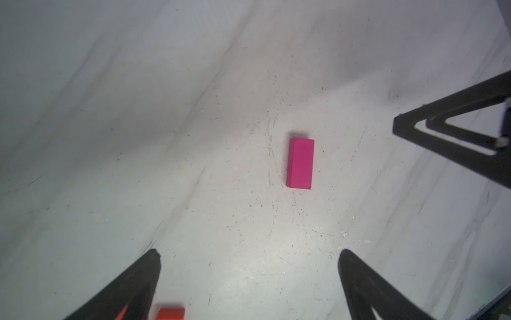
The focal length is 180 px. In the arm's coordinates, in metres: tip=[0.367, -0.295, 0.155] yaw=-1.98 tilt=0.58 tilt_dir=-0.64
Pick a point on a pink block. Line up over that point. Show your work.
Pink block: at (300, 158)
Spot straight below the gripper: (235, 211)
Error right in the picture ≈ 0.081 m
Error up in the picture ≈ 0.062 m
Picture right, in the arm's axes = (cos(yaw), sin(yaw)) = (cos(-1.98), sin(-1.98)) = (-0.398, -0.917)
Picture up, in the arm's axes = (-sin(yaw), cos(yaw)) = (0.917, -0.398)
Move = error right · picture right + error up · picture up = 0.081 · (-0.398, -0.917) + 0.062 · (0.917, -0.398) = (0.025, -0.099) m
Goal = tip + move = (0.367, -0.295) + (0.025, -0.099) = (0.392, -0.394) m
Length of the move = √(0.025² + (-0.099)²) = 0.102 m
Lined up to begin with (within 0.02 m)? 0.102 ≥ 0.02, so no
